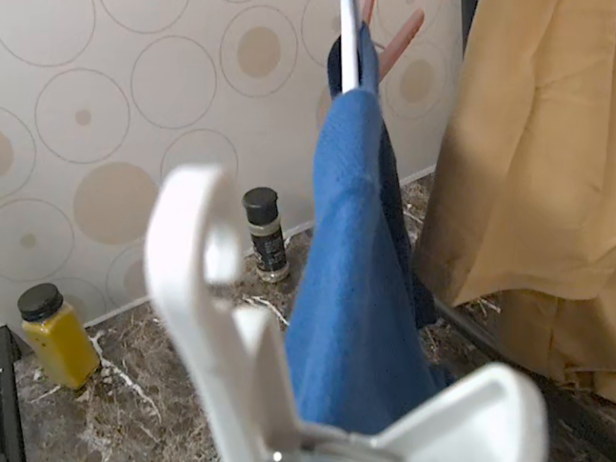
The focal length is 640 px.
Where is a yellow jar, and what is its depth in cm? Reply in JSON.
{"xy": [60, 334], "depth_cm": 66.1}
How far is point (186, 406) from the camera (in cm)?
64.8
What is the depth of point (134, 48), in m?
0.723
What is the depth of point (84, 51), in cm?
70.2
